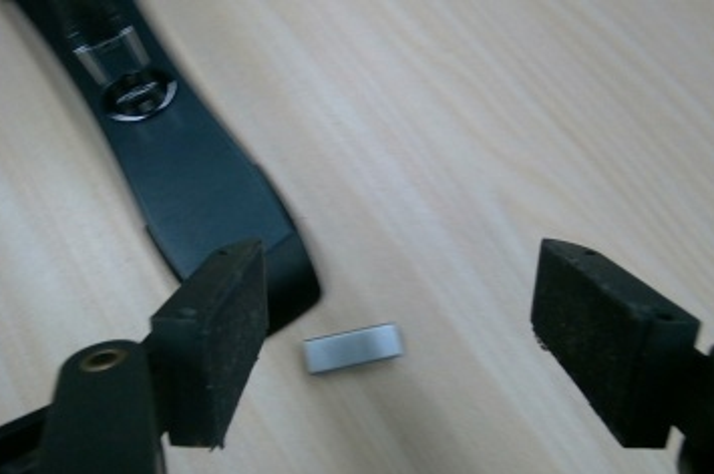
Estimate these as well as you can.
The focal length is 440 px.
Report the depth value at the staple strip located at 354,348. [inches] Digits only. 6.3
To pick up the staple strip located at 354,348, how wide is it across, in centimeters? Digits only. 1.1
